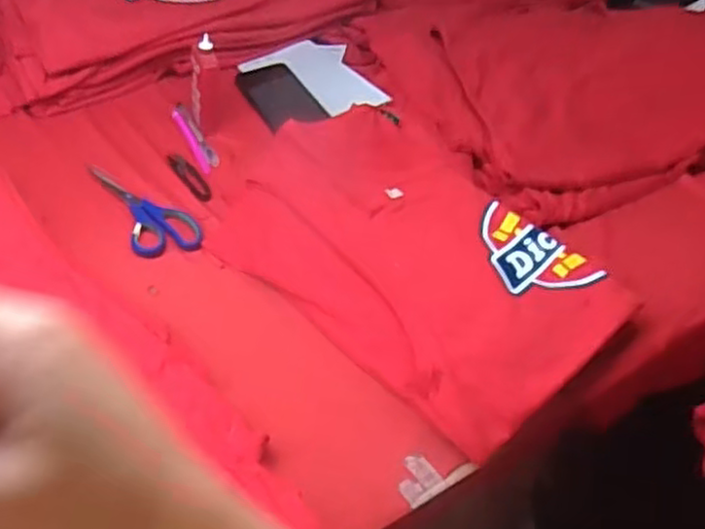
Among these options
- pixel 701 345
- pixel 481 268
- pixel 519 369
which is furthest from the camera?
pixel 701 345

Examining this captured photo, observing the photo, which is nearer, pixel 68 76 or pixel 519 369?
pixel 519 369

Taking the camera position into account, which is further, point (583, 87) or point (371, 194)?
point (583, 87)

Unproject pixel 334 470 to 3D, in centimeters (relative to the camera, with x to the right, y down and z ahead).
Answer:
(-1.6, 16.7, 55.6)

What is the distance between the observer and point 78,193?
749mm

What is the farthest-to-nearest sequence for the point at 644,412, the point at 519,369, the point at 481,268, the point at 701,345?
1. the point at 644,412
2. the point at 701,345
3. the point at 481,268
4. the point at 519,369

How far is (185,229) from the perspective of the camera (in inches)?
29.66

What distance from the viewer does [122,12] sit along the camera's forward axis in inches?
36.69

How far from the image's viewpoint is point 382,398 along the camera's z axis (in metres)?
0.638

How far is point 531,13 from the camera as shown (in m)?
1.190

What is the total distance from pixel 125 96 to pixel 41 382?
34.07 inches

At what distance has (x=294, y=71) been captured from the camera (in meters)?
1.025

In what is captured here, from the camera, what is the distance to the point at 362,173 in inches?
30.39

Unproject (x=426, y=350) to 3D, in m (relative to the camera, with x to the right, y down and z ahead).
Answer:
(0.060, 0.077, 0.630)

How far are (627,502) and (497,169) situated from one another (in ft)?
1.593

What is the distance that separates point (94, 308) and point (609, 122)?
73.3 cm

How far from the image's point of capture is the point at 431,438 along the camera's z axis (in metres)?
0.620

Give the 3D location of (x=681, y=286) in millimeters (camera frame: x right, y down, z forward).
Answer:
(328, 27, 809)

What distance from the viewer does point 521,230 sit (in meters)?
0.788

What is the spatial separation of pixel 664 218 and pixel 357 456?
0.527 m

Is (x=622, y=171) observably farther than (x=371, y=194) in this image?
Yes

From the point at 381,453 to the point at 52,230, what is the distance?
40.7 centimetres

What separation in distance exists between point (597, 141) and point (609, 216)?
13.5 cm
